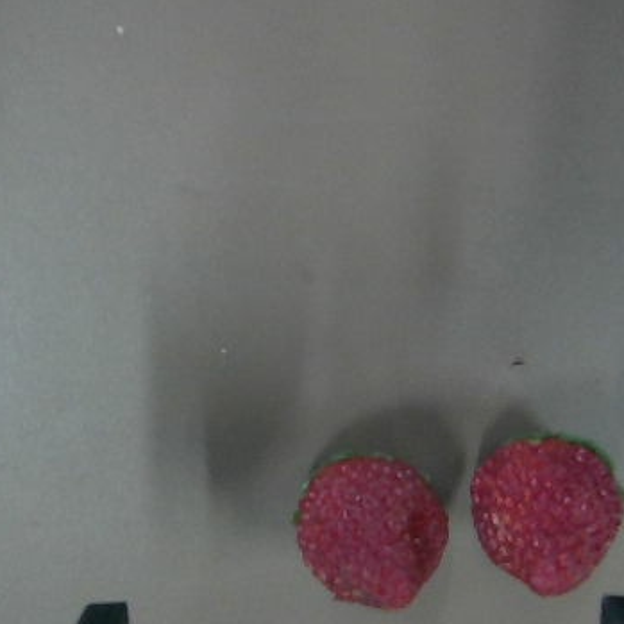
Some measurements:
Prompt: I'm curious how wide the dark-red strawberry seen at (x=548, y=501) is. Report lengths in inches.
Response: 1.2

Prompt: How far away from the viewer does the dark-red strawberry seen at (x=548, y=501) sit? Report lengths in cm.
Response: 16.6

